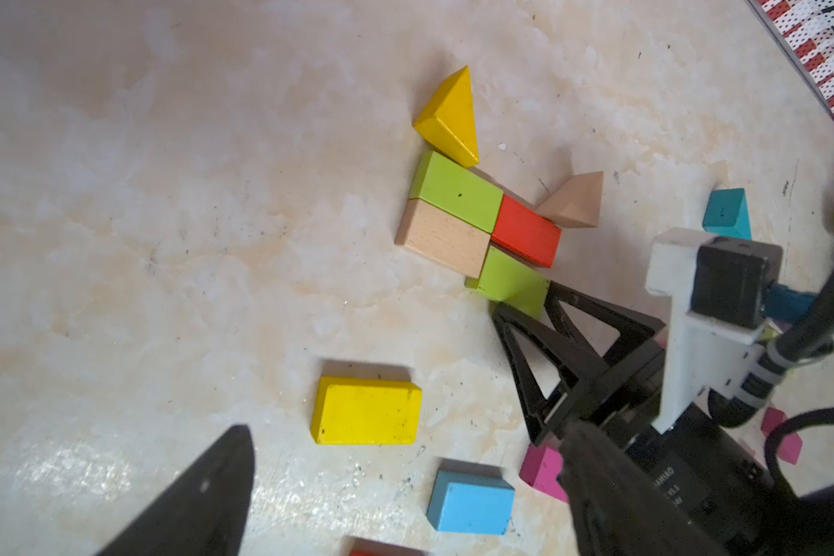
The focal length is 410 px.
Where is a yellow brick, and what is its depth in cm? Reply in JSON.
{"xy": [364, 411], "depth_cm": 22.7}
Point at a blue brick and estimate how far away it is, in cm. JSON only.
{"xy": [472, 501], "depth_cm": 25.9}
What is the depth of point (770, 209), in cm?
47.6
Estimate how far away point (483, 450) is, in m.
0.282
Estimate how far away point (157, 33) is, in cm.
19.8
